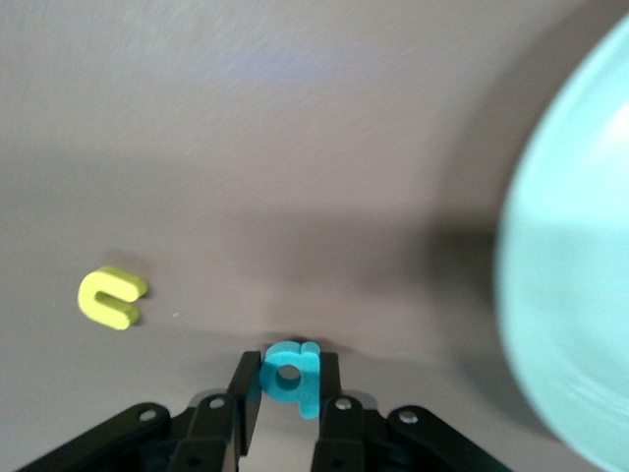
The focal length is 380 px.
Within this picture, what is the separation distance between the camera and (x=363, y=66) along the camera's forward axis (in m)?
0.14

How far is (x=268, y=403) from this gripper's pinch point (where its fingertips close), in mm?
24

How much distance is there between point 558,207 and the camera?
0.447ft

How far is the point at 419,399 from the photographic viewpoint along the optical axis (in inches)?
6.66

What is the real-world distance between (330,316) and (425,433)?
0.222 feet

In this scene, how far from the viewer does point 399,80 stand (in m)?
0.14

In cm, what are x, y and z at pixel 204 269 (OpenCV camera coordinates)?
(-4.7, 1.4, 16.1)

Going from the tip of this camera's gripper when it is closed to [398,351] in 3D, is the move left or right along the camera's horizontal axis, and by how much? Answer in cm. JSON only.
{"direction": "right", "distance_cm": 4.6}

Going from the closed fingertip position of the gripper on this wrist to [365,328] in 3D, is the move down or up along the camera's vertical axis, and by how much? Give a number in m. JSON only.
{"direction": "up", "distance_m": 0.021}

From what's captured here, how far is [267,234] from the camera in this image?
0.16 metres

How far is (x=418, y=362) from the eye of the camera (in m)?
0.17

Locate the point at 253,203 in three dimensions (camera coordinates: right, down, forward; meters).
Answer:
(-0.026, -0.014, 0.153)

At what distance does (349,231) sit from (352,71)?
6.0cm

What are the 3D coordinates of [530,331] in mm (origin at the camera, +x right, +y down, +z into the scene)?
(82, 36, 145)

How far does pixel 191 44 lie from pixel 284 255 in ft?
0.28

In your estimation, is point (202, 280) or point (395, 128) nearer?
point (395, 128)

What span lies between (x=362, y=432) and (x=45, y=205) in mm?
153

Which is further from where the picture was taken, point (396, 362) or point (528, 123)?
point (396, 362)

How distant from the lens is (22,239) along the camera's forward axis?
163mm

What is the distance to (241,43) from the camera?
0.14 meters

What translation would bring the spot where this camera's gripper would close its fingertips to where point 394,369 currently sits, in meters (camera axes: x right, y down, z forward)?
(0.045, -0.002, 0.003)

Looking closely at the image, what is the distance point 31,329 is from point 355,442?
16.3 centimetres

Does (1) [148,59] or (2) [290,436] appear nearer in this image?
(1) [148,59]

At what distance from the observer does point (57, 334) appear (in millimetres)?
174

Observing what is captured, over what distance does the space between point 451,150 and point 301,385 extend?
107mm
